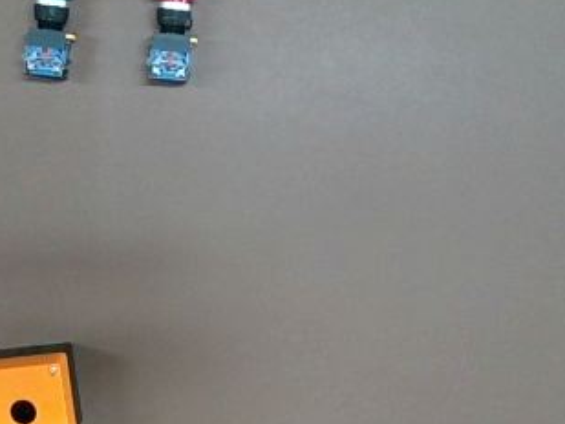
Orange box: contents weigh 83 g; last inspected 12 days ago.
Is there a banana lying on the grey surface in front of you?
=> No, there isn't.
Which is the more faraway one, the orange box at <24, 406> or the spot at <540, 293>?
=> the spot at <540, 293>
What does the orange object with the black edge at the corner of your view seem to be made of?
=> It looks like it's made of plastic.
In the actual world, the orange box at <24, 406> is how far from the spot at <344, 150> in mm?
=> 357 millimeters
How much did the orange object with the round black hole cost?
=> I can't tell from the photo.
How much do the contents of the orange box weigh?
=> 83 g
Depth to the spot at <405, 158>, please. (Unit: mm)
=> 651 millimeters
